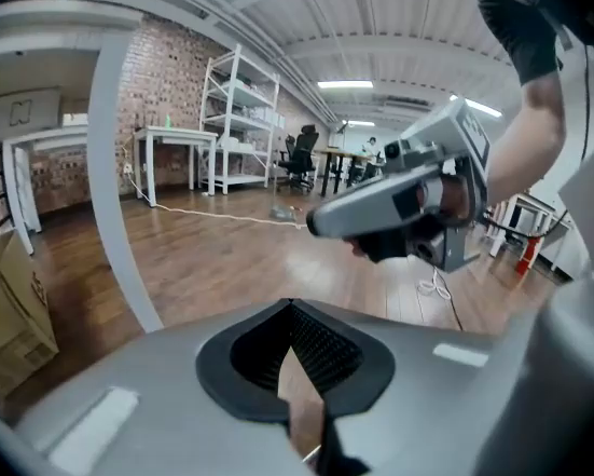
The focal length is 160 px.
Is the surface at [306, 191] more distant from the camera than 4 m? no
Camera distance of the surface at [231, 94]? 144.7 cm
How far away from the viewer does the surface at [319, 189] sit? 332.3 cm
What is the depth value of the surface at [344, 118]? 478.8 cm
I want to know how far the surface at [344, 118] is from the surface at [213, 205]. 569.8 cm
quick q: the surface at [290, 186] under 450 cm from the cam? yes
